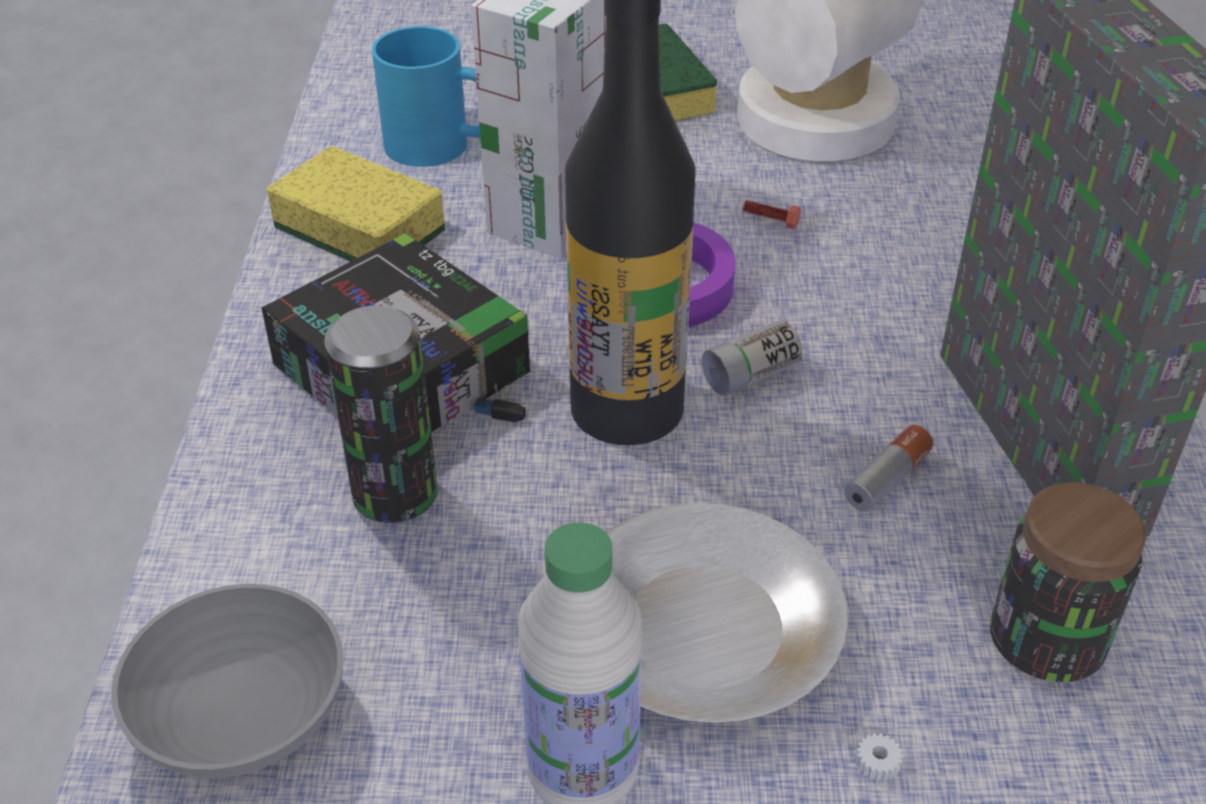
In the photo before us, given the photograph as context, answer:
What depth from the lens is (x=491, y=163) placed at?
1035 mm

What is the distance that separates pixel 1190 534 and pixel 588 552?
1.419 feet

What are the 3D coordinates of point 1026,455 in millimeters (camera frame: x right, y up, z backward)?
(264, -33, -872)

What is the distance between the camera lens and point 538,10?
3.107 ft

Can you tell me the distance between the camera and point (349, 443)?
81.6 cm

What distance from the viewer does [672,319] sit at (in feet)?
2.788

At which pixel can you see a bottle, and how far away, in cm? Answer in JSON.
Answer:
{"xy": [629, 243], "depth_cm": 79.9}

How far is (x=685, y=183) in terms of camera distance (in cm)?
79.3

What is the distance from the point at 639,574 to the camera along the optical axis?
81.7 cm

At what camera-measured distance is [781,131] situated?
45.00 inches

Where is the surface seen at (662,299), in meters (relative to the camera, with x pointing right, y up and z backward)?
(0.036, 0.061, -0.833)

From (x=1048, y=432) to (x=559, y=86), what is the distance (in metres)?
0.398

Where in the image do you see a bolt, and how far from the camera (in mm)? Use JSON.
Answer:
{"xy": [774, 213], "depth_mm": 1084}

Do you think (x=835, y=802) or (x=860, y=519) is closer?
(x=835, y=802)

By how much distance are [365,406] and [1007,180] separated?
15.84 inches

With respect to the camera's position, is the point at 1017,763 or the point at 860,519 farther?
the point at 860,519

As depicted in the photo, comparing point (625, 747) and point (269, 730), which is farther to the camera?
point (269, 730)

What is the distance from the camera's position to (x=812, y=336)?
989mm

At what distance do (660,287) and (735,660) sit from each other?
22.0cm
